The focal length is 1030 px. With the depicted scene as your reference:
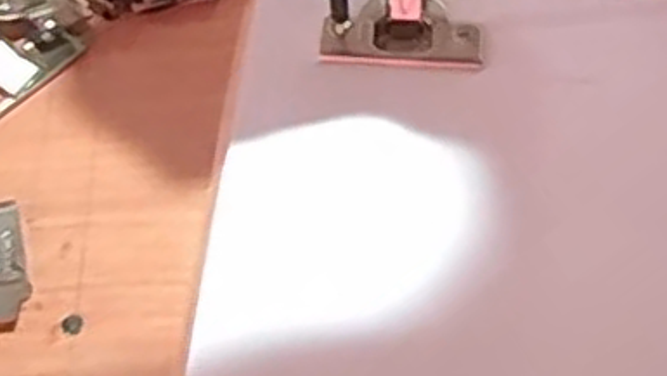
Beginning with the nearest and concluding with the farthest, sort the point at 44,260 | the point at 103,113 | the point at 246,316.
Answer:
1. the point at 246,316
2. the point at 44,260
3. the point at 103,113

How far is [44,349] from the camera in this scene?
350mm

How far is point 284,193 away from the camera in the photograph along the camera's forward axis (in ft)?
1.173

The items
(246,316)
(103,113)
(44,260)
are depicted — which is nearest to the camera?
(246,316)

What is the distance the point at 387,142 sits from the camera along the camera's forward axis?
36.9 centimetres

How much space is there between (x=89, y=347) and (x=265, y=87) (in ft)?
0.362

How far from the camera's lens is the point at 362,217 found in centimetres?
35.4

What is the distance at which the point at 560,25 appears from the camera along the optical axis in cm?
39.2

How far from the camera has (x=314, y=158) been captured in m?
0.366

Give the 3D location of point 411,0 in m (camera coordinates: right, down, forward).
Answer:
(0.031, -0.075, 0.408)

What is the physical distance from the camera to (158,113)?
41.1 centimetres

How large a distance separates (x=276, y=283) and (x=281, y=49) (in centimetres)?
10.0

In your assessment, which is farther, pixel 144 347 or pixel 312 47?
pixel 312 47

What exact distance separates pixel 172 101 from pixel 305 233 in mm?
99

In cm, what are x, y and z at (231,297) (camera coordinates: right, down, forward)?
(-3.2, 3.5, 33.5)

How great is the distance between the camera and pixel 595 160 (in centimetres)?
35.2

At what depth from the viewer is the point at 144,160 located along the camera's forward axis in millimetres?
395

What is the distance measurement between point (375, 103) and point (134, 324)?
0.115 metres

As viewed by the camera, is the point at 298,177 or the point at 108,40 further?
the point at 108,40

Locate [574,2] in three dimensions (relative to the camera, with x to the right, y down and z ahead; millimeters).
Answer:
(95, -74, 401)

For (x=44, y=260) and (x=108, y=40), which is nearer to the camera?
(x=44, y=260)

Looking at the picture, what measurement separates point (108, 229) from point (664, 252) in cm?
19.3
